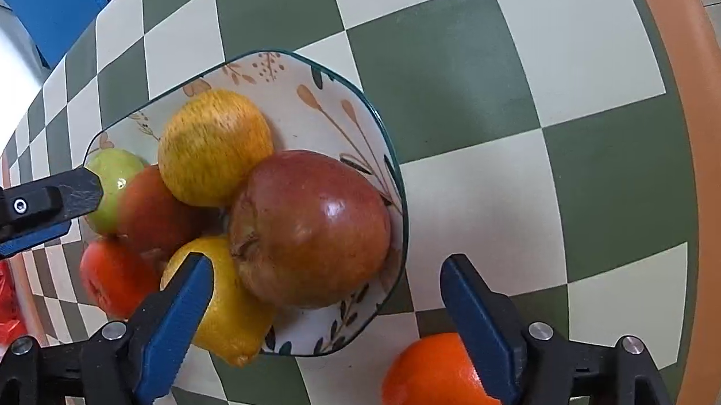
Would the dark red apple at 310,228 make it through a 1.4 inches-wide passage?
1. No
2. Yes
1
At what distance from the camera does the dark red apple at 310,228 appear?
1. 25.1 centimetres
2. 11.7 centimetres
2
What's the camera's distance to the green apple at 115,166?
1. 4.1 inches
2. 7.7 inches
2
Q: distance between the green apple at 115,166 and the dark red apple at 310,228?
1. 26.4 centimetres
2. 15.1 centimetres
2
